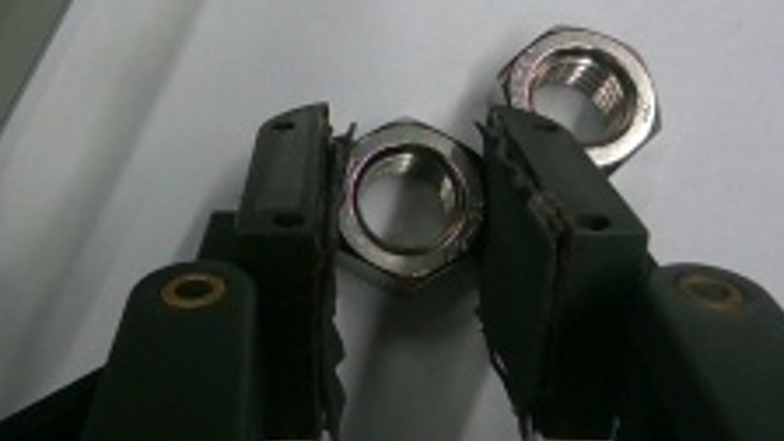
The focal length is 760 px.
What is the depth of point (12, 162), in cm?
11.3
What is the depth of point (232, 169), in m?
0.113
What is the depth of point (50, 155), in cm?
11.4
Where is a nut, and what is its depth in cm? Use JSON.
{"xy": [575, 57], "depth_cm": 10.8}
